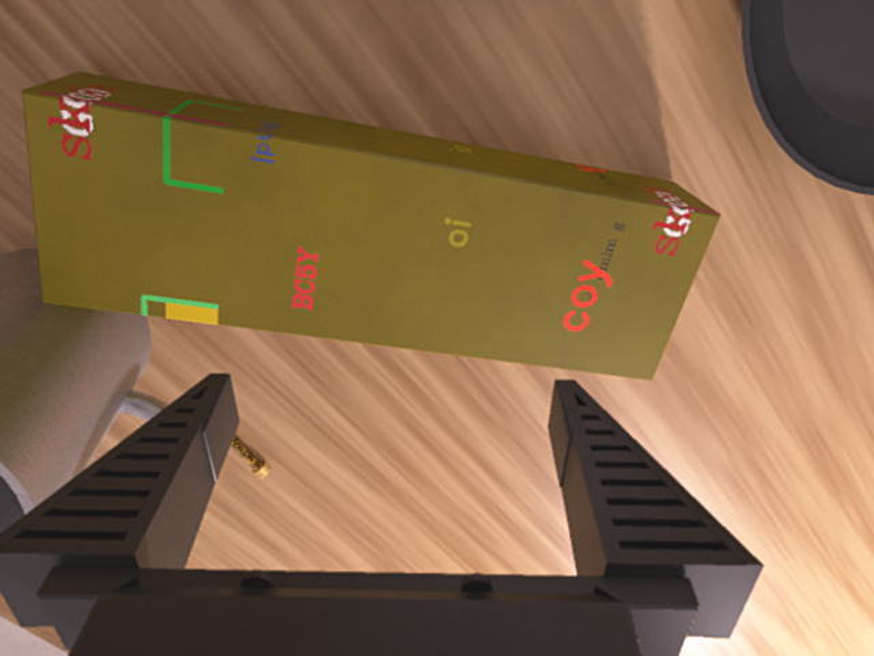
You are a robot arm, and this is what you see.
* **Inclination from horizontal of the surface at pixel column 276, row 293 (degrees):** 0°
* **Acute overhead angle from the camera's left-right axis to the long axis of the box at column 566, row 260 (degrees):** 11°
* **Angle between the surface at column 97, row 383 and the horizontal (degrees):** 90°
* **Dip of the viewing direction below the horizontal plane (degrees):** 61°
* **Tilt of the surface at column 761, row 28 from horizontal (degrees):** 35°
